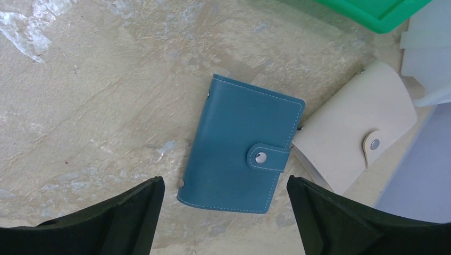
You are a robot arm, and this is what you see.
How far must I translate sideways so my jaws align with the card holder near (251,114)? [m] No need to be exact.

0.02 metres to the right

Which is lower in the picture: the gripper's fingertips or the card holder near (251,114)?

the gripper's fingertips

